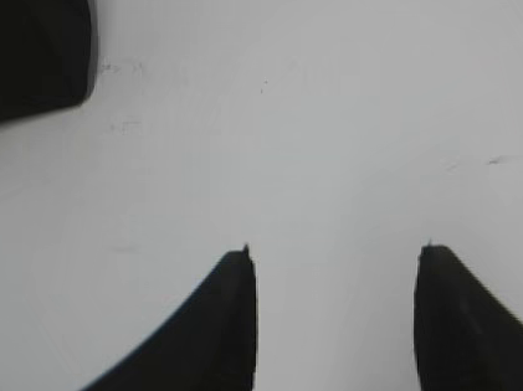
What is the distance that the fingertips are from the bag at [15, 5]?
32.3 centimeters
